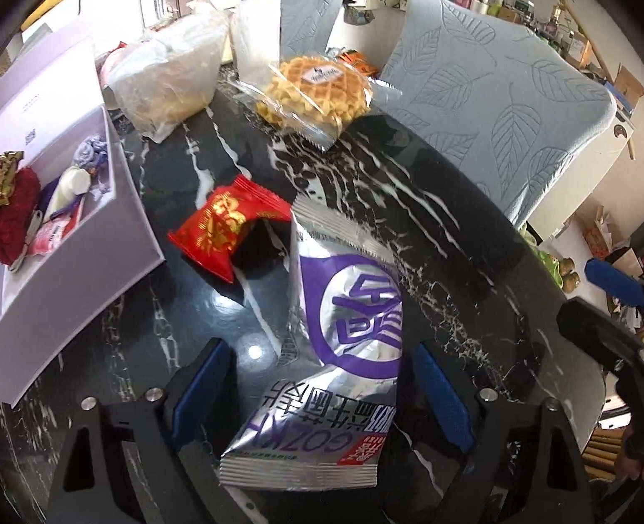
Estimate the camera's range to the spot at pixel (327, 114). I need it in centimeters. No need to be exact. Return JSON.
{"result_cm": 17}

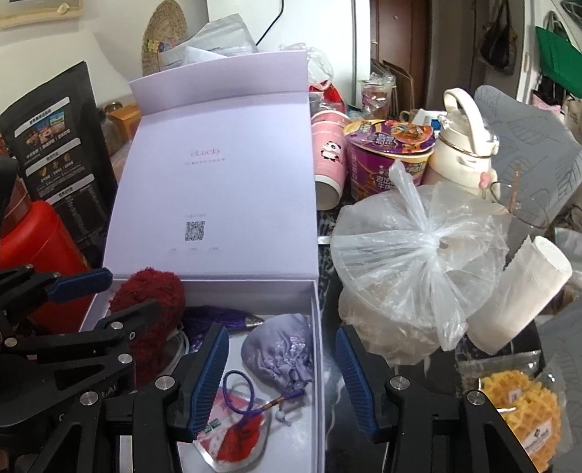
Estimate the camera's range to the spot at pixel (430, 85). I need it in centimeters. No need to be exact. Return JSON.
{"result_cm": 276}

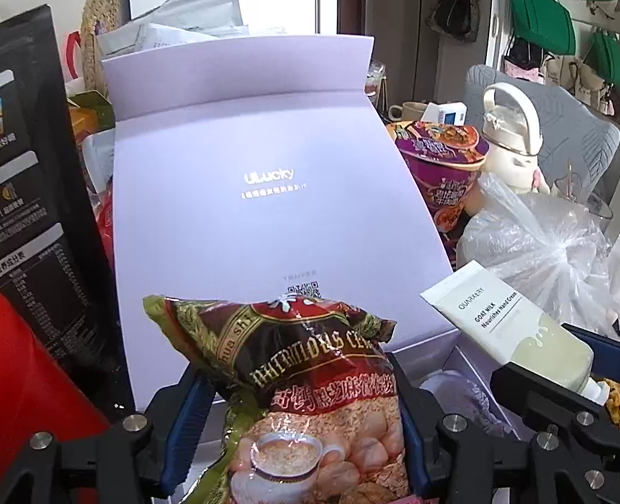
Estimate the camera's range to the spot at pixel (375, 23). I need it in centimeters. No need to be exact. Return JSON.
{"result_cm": 283}

